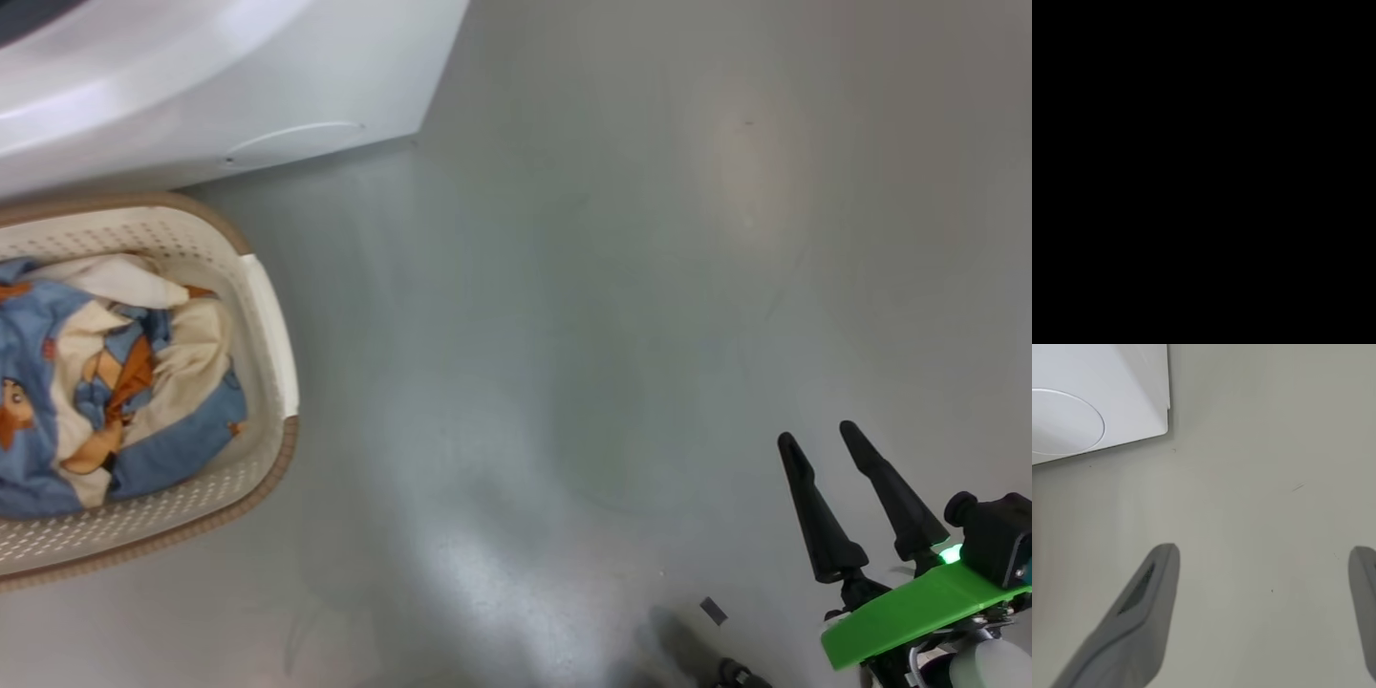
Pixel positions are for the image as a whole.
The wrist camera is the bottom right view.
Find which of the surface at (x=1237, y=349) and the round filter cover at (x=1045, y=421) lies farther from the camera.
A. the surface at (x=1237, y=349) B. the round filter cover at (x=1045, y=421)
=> A
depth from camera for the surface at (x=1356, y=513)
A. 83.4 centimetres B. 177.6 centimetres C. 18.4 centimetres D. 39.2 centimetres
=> D
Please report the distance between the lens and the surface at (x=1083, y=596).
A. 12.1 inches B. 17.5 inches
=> B
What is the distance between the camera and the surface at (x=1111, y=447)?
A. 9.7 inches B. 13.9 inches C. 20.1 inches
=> C
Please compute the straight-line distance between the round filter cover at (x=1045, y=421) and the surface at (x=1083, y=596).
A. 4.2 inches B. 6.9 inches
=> B
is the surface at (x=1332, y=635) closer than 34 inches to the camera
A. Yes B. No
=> A
